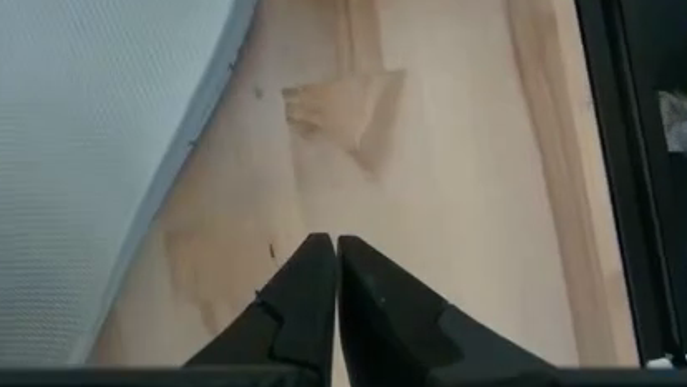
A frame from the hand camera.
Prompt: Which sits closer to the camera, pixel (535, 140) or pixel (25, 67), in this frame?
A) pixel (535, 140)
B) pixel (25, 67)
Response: B

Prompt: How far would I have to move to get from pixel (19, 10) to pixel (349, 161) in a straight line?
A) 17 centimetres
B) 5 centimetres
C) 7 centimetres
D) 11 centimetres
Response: D

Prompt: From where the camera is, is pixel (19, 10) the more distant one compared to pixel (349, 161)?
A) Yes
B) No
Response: B

